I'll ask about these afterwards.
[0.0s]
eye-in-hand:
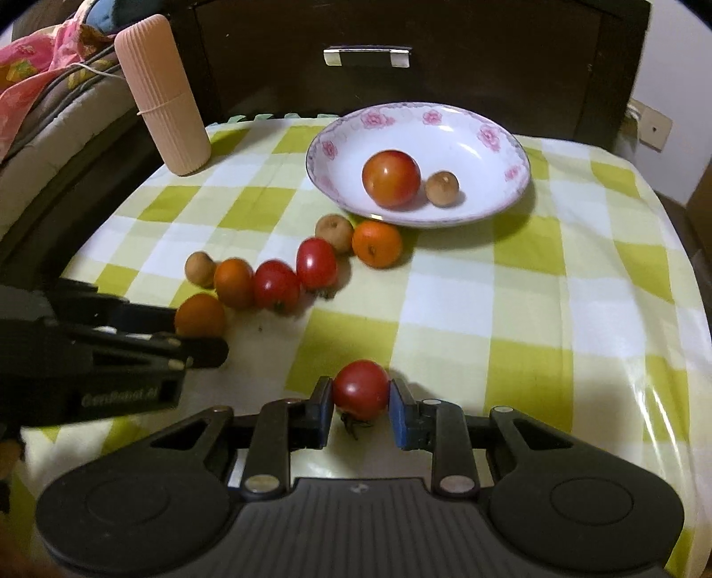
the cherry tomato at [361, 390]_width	1.1 inches
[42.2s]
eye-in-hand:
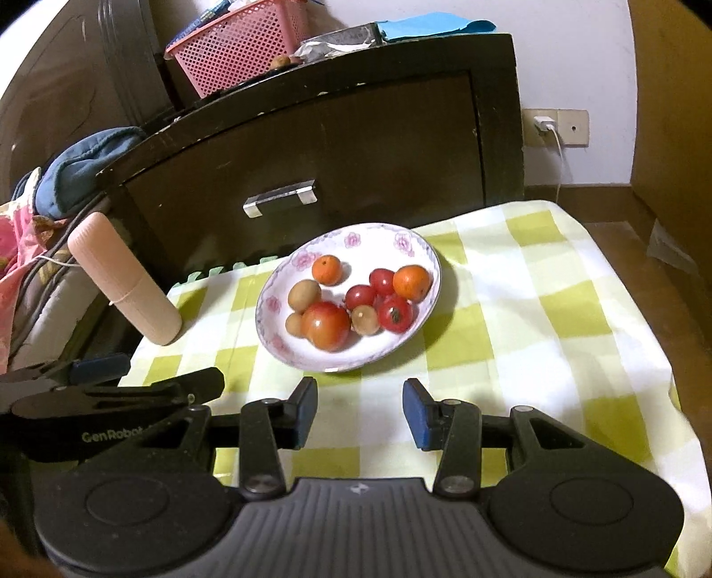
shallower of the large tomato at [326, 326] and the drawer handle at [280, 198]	the large tomato
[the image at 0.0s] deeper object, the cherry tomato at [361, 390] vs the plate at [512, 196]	the plate
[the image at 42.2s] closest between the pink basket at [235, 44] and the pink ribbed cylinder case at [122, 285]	the pink ribbed cylinder case
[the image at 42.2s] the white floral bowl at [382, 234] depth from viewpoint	14.1 inches
